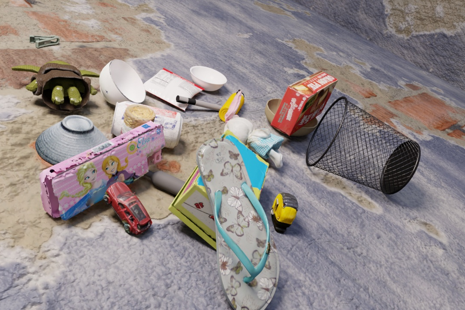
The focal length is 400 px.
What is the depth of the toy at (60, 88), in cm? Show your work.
Endpoints: (13, 67), (94, 95)
Real size ≈ 18.2 cm
Size in pixels = √((94 − 13)² + (95 − 67)²) = 86 px
Distance = focal length × real size ÷ size in pixels = 400 × 18.2 ÷ 86 = 84.7 cm
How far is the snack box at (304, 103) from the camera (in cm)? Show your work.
Endpoints: (322, 71), (288, 135)
Real size ≈ 18.8 cm
Size in pixels = √((322 − 288)² + (135 − 71)²) = 72 px
Distance = focal length × real size ÷ size in pixels = 400 × 18.8 ÷ 72 = 104.4 cm
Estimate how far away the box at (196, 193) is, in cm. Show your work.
Endpoints: (253, 151), (189, 227)
Real size ≈ 18.1 cm
Size in pixels = √((253 − 189)² + (227 − 151)²) = 99 px
Distance = focal length × real size ÷ size in pixels = 400 × 18.1 ÷ 99 = 73.1 cm
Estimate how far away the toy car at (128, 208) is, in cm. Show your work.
Endpoints: (111, 185), (143, 232)
Real size ≈ 9.1 cm
Size in pixels = √((143 − 111)² + (232 − 185)²) = 57 px
Distance = focal length × real size ÷ size in pixels = 400 × 9.1 ÷ 57 = 63.9 cm
